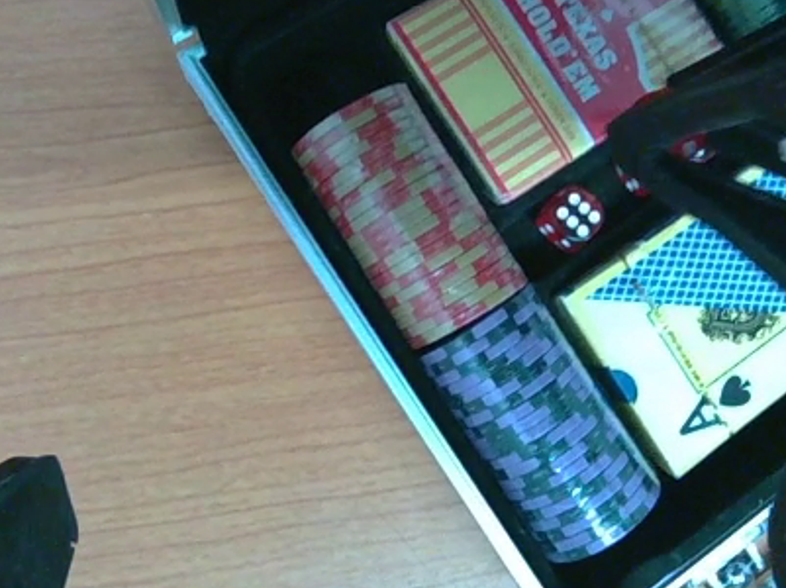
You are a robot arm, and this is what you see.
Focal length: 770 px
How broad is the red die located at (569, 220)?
1.9 cm

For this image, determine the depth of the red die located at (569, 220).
23.7 cm

